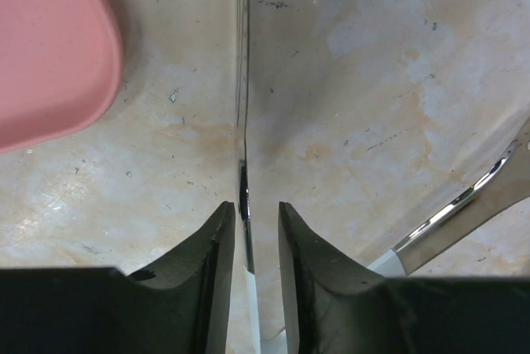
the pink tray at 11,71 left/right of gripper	left
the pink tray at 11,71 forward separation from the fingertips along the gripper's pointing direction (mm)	20
